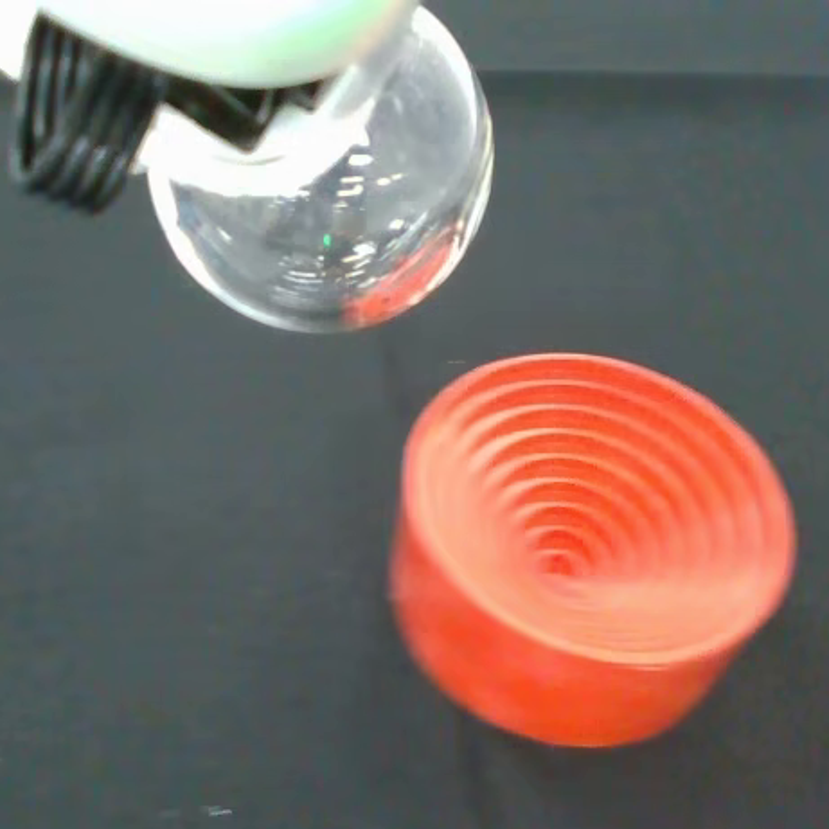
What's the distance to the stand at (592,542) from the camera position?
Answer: 31.4 cm
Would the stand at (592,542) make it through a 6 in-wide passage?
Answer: Yes
